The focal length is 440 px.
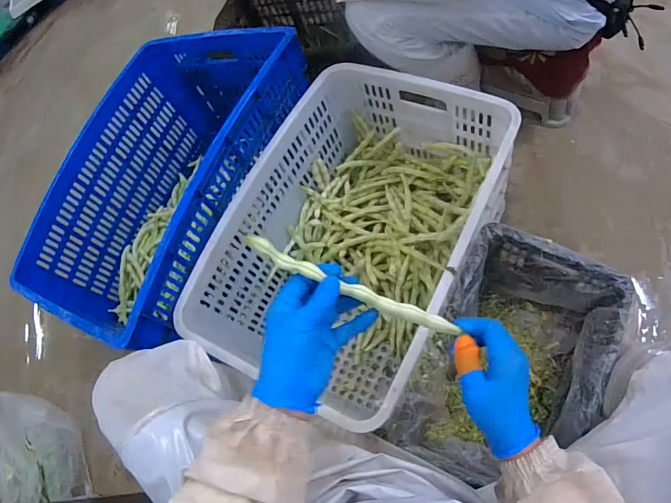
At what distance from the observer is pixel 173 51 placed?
918mm

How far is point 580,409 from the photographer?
1.712 feet

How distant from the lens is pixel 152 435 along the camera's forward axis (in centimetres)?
43.5

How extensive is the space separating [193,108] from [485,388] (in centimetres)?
103.2

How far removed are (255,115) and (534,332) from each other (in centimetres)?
65.3

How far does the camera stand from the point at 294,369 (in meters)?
0.36

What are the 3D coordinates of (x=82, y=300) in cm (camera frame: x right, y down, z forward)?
(-59.5, 8.6, 88.9)

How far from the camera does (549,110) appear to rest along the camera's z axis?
90.6cm

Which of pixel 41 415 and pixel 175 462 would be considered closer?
pixel 175 462

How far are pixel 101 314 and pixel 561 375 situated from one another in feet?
3.26

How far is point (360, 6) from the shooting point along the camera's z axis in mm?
667

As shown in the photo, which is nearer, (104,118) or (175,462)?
(175,462)

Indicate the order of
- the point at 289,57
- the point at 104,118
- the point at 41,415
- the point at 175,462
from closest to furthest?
1. the point at 175,462
2. the point at 289,57
3. the point at 104,118
4. the point at 41,415

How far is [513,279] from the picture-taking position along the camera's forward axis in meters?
0.73

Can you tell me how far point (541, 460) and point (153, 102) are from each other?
1106mm

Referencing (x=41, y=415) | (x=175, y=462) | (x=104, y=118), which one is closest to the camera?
(x=175, y=462)

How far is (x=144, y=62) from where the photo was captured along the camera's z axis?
2.993 feet

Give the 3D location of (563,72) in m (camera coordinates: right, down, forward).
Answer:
(0.454, -0.401, 0.775)

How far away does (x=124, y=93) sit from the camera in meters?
0.91

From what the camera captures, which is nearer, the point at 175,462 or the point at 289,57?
the point at 175,462

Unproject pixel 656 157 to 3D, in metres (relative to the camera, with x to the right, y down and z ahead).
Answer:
(0.714, -0.255, 0.786)

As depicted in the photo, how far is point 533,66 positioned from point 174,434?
90.2 centimetres

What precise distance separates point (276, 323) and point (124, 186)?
792 millimetres
